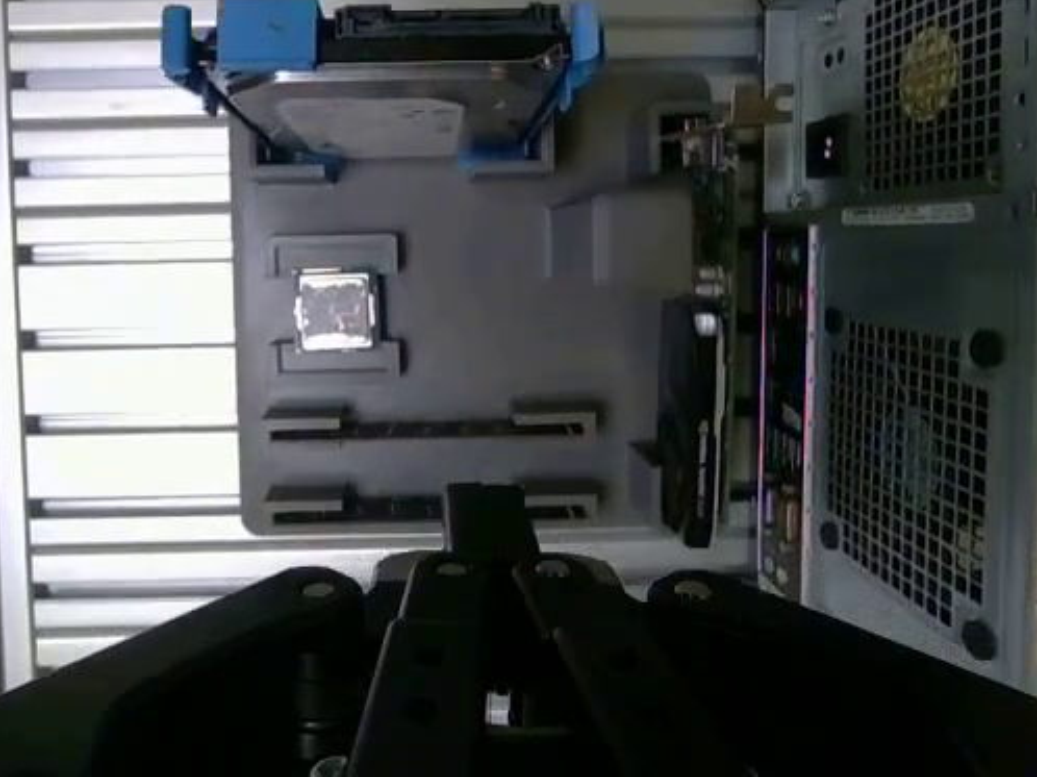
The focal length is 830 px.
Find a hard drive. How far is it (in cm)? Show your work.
Location: (384, 109)
Edges: (177, 82), (571, 95)
Size in pixels = √((571 − 177)² + (95 − 82)²) = 394 px
Real size ≈ 11.4 cm
Depth = focal length × real size ÷ size in pixels = 830 × 11.4 ÷ 394 = 24.0 cm
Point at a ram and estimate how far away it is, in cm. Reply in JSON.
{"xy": [375, 511], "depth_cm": 36.9}
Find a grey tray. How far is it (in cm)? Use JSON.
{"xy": [469, 328], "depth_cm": 36.9}
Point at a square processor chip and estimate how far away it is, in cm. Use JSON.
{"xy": [336, 315], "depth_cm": 35.7}
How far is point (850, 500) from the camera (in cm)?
29.7
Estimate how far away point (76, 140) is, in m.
0.372
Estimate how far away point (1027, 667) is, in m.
0.211
